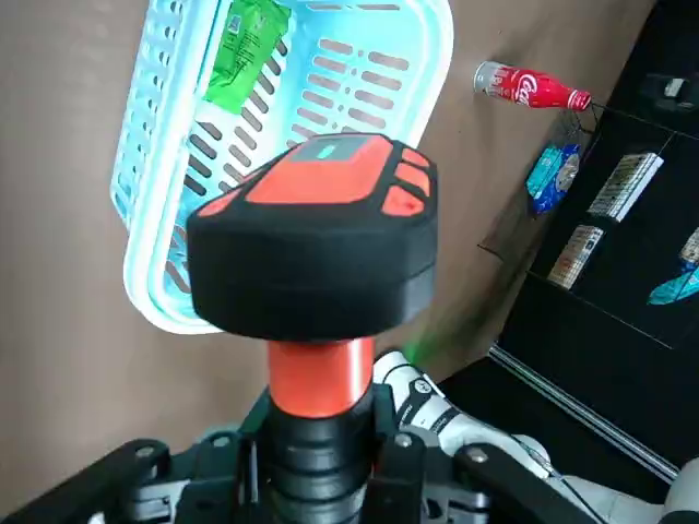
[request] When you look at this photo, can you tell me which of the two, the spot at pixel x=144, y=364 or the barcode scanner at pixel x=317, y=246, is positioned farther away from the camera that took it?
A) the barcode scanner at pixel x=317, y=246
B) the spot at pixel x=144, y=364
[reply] B)
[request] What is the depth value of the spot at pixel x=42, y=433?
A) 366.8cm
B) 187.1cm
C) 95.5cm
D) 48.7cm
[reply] D)
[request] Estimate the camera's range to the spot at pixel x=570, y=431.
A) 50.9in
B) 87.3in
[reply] A)
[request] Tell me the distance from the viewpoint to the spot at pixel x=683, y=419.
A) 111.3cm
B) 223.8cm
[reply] A)
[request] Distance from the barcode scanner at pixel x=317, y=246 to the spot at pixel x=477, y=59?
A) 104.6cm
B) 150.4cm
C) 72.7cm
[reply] C)
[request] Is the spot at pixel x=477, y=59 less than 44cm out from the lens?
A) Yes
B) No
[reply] B)
